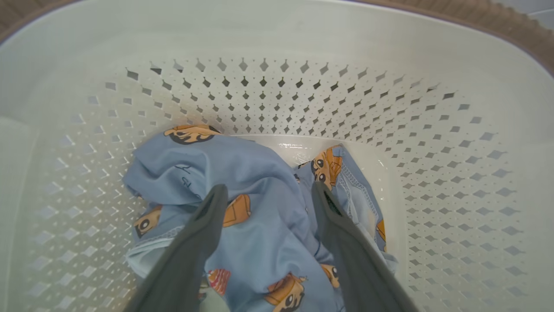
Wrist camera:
(1) depth of the spot at (209, 111)
In cm, please. Round it.
Solution: The depth is 16 cm.
(2) Is the spot at (402, 166) set back farther from the camera than the spot at (275, 292)? (Y/N)
Solution: Y
(3) Please give distance of the spot at (440, 130) from the spot at (60, 131). In cm, please. Round it.
Solution: Estimated: 23 cm.
(4) How far away does the spot at (251, 246) sit from the point where this was shot in cm? Round it.
Solution: Its depth is about 13 cm.
(5) The spot at (100, 52) or the spot at (440, 130): which one is farther away from the camera?
Solution: The spot at (440, 130) is the more distant one.
